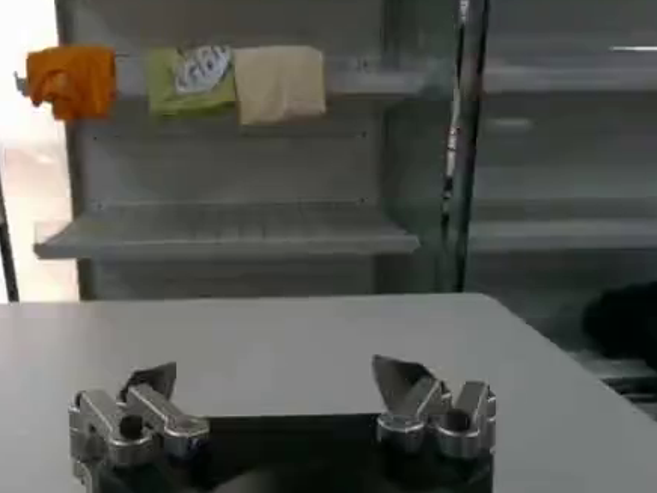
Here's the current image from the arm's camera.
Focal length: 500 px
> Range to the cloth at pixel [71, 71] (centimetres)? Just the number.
104.3
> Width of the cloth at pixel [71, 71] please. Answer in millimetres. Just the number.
188
